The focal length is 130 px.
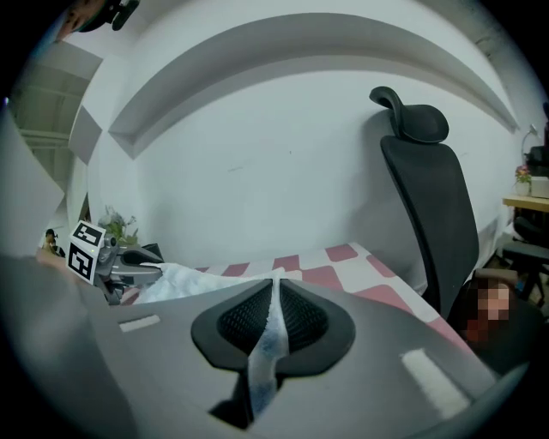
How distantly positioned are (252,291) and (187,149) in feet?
1.712

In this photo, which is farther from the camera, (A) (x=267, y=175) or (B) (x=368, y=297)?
(A) (x=267, y=175)

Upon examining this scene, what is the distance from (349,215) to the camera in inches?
13.83

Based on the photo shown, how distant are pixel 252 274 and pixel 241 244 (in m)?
0.141

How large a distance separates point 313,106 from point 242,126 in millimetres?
229

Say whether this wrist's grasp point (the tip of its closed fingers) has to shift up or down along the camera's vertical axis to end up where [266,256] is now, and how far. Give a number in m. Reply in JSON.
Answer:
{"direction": "down", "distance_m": 0.076}

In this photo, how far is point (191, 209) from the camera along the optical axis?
0.415 meters

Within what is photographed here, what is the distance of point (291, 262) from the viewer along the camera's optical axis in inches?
11.93

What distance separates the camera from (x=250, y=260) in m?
0.408

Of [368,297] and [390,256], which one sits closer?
[368,297]

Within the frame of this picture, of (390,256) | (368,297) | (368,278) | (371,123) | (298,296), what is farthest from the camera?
(390,256)

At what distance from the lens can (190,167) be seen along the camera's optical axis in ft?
1.294

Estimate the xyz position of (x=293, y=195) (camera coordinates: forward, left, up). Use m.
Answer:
(0.365, -0.050, 0.058)

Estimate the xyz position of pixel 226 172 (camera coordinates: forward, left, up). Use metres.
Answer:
(0.381, 0.155, 0.137)

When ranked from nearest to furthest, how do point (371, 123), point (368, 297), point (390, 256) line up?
1. point (368, 297)
2. point (371, 123)
3. point (390, 256)

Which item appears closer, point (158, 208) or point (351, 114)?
point (351, 114)

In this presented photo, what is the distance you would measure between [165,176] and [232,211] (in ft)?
1.128

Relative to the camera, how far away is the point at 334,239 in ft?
1.204

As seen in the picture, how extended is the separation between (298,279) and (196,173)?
0.446 meters

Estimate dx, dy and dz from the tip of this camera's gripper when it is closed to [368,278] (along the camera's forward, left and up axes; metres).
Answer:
(0.070, -0.160, -0.050)

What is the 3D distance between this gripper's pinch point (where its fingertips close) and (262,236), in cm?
28.9

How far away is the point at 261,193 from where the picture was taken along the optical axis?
14.81 inches

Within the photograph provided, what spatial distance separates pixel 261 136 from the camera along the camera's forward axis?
35.2cm

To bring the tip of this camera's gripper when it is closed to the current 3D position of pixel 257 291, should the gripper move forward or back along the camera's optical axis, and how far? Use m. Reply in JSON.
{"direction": "back", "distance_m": 0.018}

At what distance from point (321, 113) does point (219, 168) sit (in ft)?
1.180

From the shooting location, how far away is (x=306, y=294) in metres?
0.082

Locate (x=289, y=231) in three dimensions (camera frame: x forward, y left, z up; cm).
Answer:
(38.2, -4.0, -4.7)
